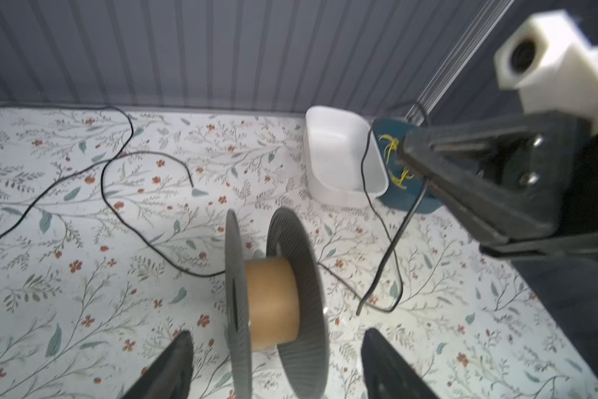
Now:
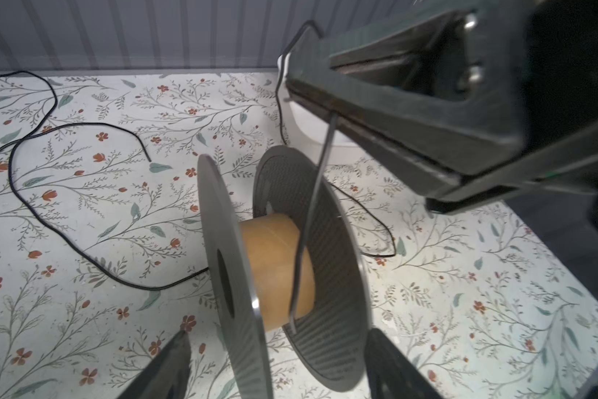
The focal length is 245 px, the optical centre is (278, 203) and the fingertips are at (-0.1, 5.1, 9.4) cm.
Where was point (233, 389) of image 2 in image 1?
[230, 380]
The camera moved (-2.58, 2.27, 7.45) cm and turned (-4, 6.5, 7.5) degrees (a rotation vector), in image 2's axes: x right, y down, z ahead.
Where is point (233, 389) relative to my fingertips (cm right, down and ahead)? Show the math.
In image 1: (230, 380)
Lens distortion: small, but non-square pixels can throw off triangulation
Depth by eye ≈ 25.0 cm
Right of the camera ≈ -4.5 cm
Down from the camera ≈ 17.7 cm
From the fingertips = (right, down, depth) − fingertips = (-4.5, 17.7, 25.0) − (-0.1, 5.1, 9.4) = (-4.4, 12.6, 15.6) cm
Between the fingers? no
